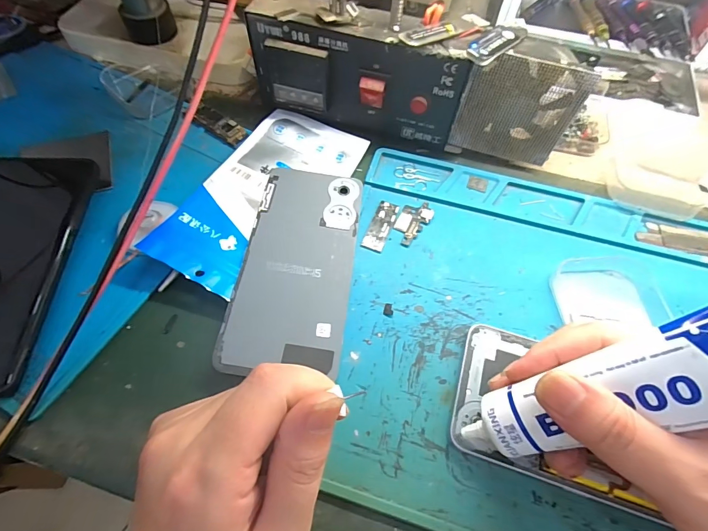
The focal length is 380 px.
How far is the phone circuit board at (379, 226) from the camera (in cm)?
27.3
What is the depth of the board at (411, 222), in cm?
27.6
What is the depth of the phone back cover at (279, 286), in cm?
25.3
